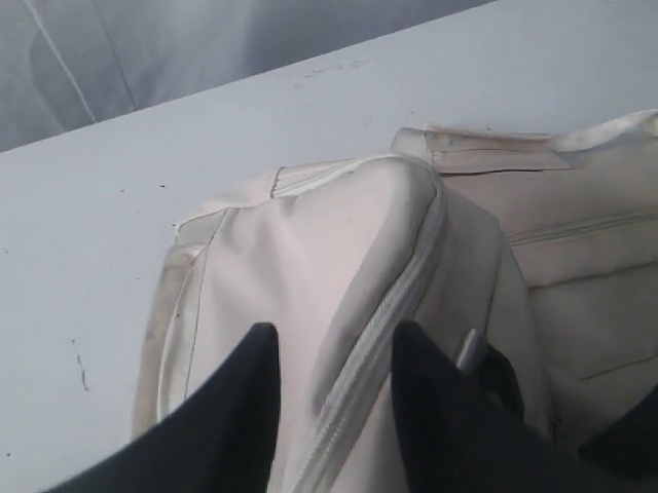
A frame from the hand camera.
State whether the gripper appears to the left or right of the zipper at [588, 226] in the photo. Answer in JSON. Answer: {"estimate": "left"}
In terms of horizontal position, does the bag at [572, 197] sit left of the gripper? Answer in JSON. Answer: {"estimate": false}
